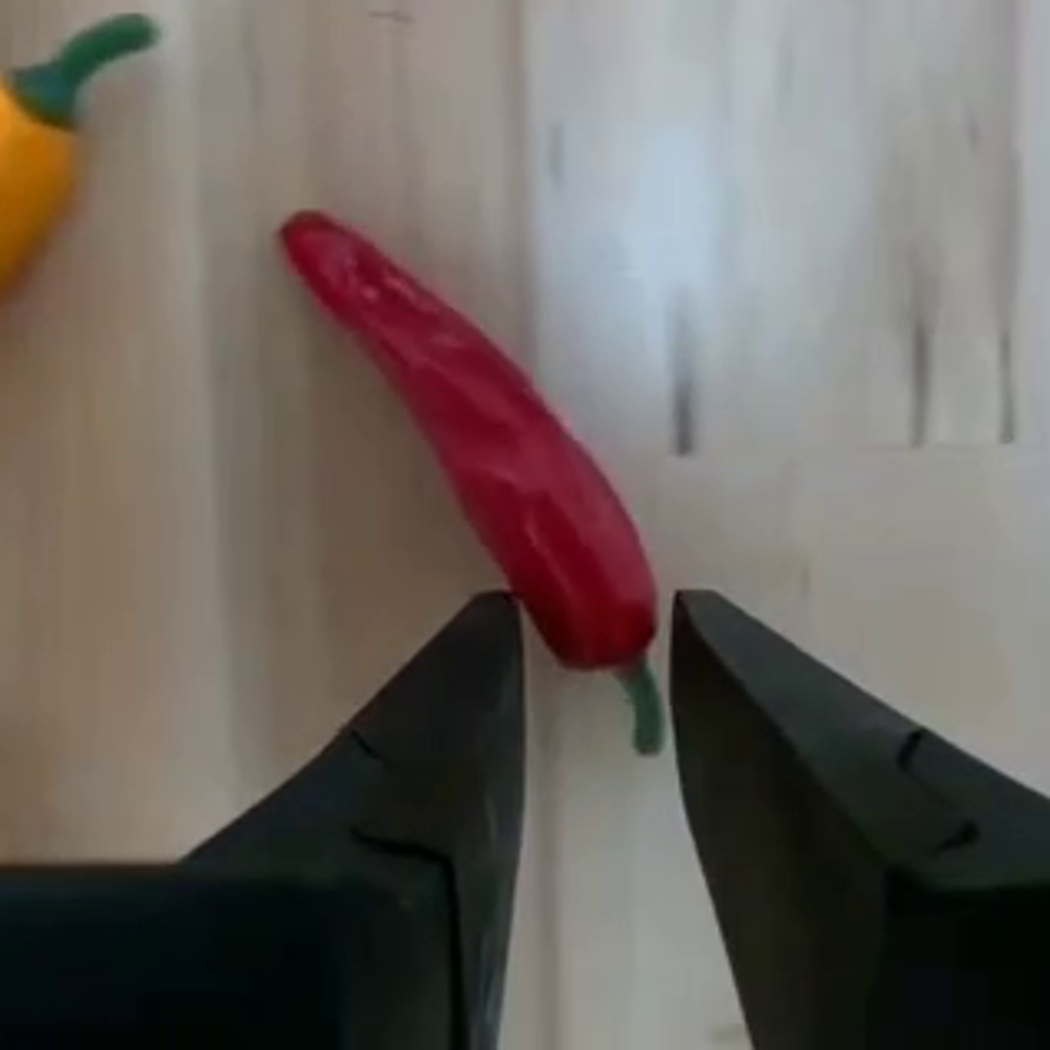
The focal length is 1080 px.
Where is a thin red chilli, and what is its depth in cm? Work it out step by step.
Location: (478, 428)
Edges: (457, 496), (564, 424)
Size in the image = √((564 − 457)² + (496 − 424)²) = 129 px
Actual size ≈ 1.3 cm
Distance from the camera = focal length × actual size ÷ size in the image = 1080 × 1.3 ÷ 129 = 10.9 cm
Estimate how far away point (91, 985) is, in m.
0.036
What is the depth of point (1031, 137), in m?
0.116
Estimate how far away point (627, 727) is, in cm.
11.8
